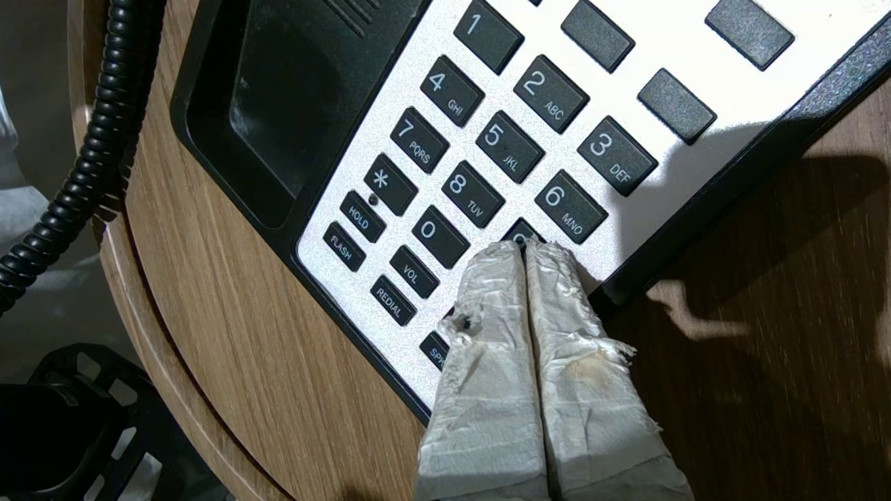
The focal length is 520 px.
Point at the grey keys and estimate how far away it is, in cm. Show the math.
Location: (492, 143)
Opposite edges: (486, 124), (532, 170)
Apparent span = √((532 - 486)² + (170 - 124)²) = 65 px
Real span ≈ 1.5 cm
Distance from the camera = focal length × real span / apparent span = 520 × 1.5 / 65 = 12.0 cm
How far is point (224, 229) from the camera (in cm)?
21.8
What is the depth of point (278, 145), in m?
0.169
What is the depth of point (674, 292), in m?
0.151
